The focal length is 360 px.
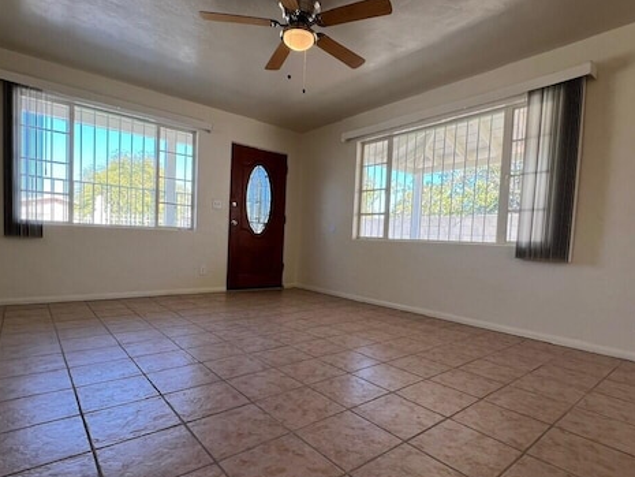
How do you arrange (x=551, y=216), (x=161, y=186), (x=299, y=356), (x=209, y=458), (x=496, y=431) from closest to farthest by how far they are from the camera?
1. (x=209, y=458)
2. (x=496, y=431)
3. (x=299, y=356)
4. (x=551, y=216)
5. (x=161, y=186)

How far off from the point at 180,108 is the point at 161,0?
2.11 metres

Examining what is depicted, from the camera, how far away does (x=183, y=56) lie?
11.8 ft

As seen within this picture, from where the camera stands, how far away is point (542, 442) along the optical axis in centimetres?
149

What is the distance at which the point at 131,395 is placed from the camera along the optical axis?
1807 mm

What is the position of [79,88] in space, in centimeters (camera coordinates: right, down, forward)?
(-257, -161, 407)

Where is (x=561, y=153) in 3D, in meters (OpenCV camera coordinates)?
(2.03, -0.69, 3.00)

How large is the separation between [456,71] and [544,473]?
11.4ft

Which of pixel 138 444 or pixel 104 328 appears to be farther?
pixel 104 328

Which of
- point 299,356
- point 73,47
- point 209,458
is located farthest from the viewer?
point 73,47

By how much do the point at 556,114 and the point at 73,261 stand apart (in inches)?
197

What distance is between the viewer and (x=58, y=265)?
3986mm

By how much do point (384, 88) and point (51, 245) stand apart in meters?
4.02

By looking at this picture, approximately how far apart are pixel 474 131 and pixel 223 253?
356 centimetres

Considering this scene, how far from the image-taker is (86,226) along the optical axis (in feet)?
13.6

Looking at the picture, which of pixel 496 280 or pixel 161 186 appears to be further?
pixel 161 186

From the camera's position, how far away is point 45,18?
10.2 feet

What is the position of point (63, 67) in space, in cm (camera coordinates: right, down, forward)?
(-269, -180, 400)

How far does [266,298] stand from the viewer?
190 inches

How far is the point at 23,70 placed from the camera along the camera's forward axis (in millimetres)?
3790

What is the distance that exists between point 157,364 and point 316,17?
248 cm

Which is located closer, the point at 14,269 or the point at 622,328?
the point at 622,328

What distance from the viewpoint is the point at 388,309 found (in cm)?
434
